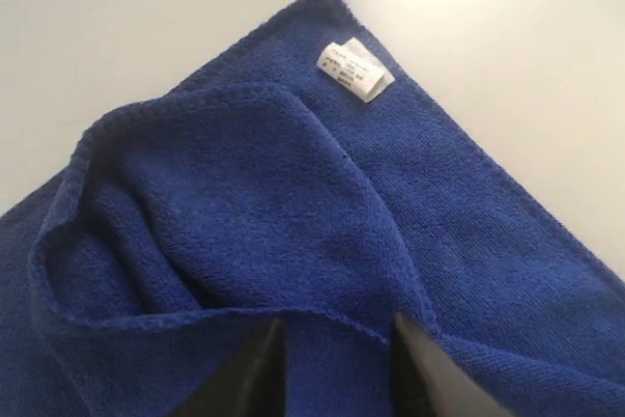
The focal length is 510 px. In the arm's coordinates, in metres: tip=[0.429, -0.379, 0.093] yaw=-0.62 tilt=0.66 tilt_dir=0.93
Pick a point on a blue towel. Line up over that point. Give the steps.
Blue towel: at (247, 195)
Spot straight below the gripper: (332, 360)
Error right in the picture: about -0.031 m
Error up in the picture: about 0.058 m
Picture right, in the arm's axes = (cos(yaw), sin(yaw)) = (cos(-0.62), sin(-0.62)) = (0.814, -0.581)
Picture up, in the arm's axes = (-sin(yaw), cos(yaw)) = (0.581, 0.814)
Move = error right * picture right + error up * picture up = -0.031 * (0.814, -0.581) + 0.058 * (0.581, 0.814) = (0.008, 0.065) m
Target = tip + move = (0.429, -0.379) + (0.008, 0.065) = (0.437, -0.314) m
Length of the move = sqrt(0.008^2 + 0.065^2) = 0.065 m
Already lined up (within 0.02 m)? 0.065 >= 0.02, so no
